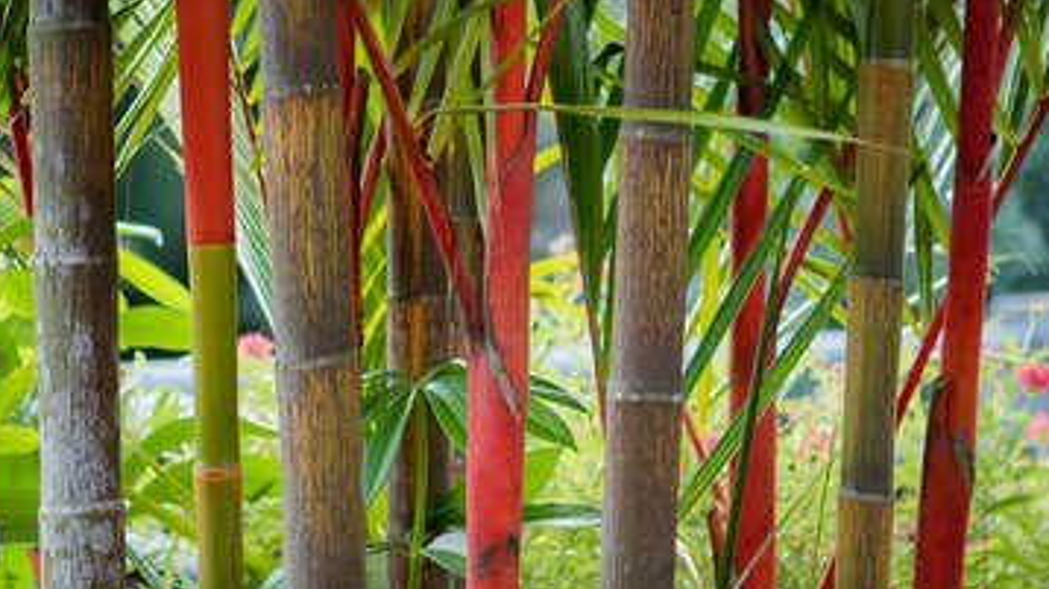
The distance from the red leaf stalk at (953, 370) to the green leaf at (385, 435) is 0.47 m.
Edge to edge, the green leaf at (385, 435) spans 0.03 m.
